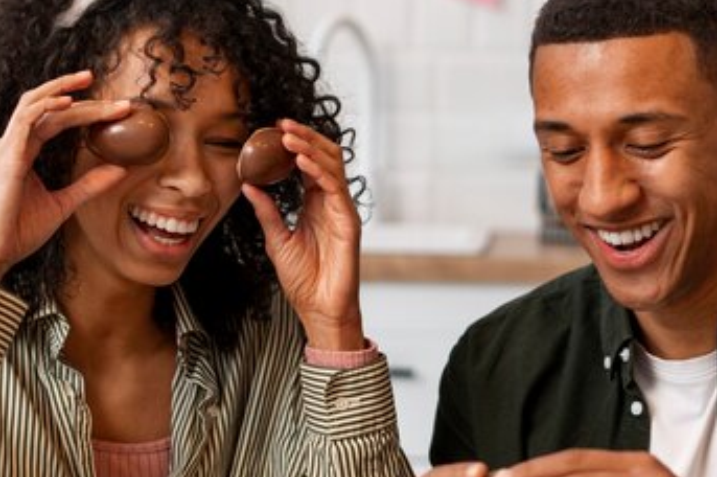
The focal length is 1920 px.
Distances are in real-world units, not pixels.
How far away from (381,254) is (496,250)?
11.8 inches

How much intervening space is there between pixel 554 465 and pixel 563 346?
1.96 ft

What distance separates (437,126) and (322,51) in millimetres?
392

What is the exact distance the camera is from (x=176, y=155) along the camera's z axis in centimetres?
191

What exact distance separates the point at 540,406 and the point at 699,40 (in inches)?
16.8

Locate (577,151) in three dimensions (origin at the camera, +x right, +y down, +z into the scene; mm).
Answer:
(204, -81, 1786)

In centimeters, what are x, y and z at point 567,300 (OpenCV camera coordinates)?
(22, 7, 202)

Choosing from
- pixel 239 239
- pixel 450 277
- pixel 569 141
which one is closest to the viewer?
pixel 569 141

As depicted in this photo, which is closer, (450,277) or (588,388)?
(588,388)

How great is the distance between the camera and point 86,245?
6.61 ft

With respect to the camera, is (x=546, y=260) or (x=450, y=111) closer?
(x=546, y=260)

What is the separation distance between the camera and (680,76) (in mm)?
1757

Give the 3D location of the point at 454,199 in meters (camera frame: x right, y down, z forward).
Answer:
(0.20, -0.08, 4.05)

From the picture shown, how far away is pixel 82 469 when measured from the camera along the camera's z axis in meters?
1.92

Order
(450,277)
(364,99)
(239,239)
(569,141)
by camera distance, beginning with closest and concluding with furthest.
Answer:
1. (569,141)
2. (239,239)
3. (450,277)
4. (364,99)

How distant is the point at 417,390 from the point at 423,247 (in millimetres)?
411

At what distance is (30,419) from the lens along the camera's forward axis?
1.92 m

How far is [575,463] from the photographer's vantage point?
1.40 meters

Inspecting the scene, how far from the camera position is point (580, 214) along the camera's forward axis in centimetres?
178

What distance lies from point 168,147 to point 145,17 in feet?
0.48

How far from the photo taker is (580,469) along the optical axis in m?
1.40

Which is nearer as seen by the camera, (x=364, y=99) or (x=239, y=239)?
(x=239, y=239)

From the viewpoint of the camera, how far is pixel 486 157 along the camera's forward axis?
13.3 ft
